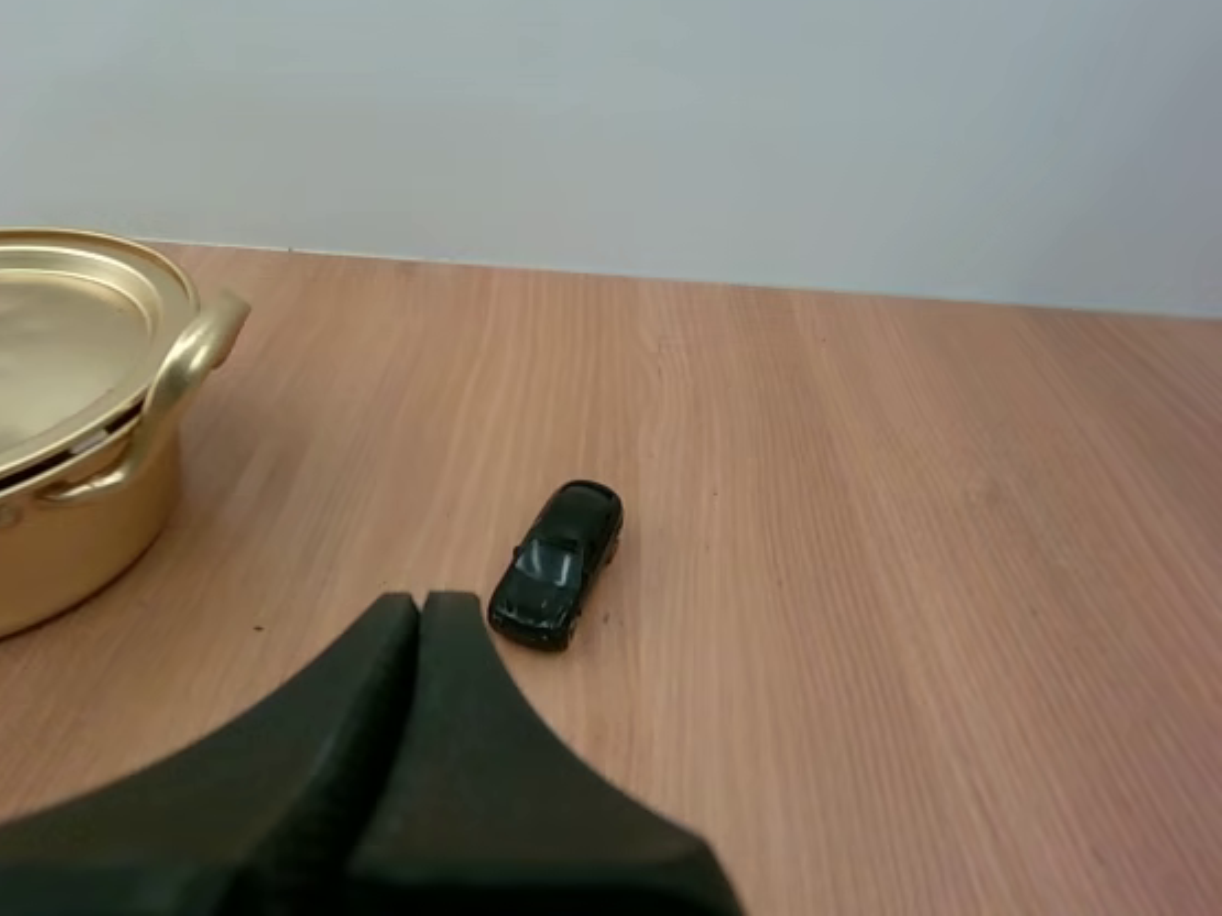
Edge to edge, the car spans 2.6 centimeters.
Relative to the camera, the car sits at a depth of 28.0 centimeters.
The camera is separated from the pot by 25.8 centimeters.
